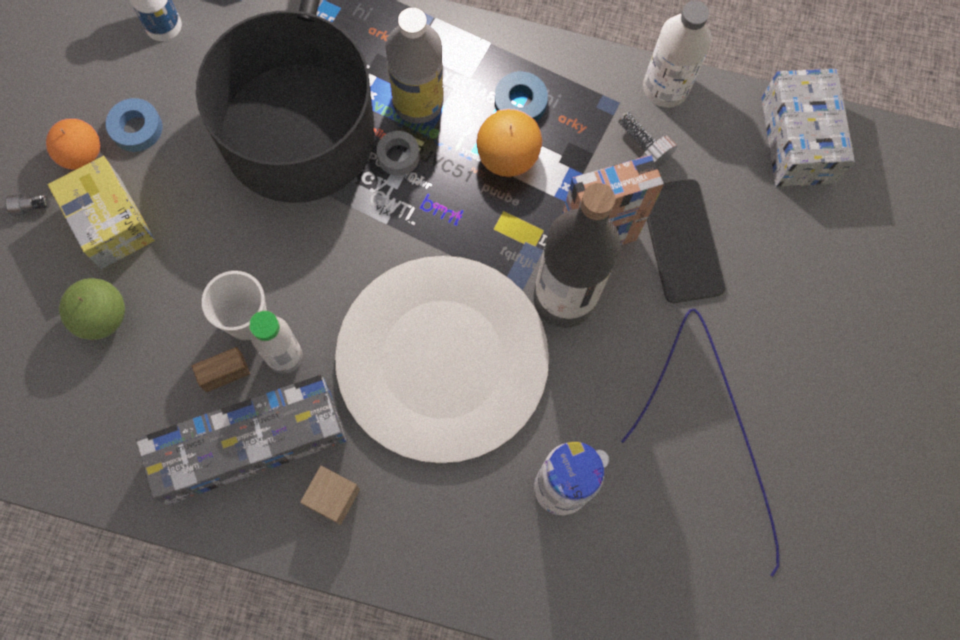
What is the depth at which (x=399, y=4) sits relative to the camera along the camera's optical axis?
1.320 meters

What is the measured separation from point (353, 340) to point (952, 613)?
0.742 meters

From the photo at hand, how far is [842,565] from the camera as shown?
1.128 m

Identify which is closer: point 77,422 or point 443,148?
point 77,422

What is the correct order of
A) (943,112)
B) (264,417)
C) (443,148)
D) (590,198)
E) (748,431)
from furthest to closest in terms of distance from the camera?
(943,112) > (443,148) > (748,431) > (264,417) > (590,198)

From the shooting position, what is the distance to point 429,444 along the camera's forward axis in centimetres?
114.2

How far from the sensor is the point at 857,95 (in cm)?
222.9

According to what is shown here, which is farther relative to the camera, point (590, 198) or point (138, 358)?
point (138, 358)

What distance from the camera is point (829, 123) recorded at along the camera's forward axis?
1.211m

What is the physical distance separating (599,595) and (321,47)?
734mm

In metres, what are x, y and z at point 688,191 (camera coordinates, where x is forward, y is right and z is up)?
(1.245, 0.259, 0.160)

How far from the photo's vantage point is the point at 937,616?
1.115m

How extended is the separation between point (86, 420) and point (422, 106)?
544 mm

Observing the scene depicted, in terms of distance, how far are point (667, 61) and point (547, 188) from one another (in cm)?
20.8

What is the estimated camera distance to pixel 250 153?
4.099 ft

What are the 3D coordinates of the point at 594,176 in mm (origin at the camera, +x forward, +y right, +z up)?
(1073, 123, 154)

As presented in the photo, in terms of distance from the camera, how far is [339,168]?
3.898ft
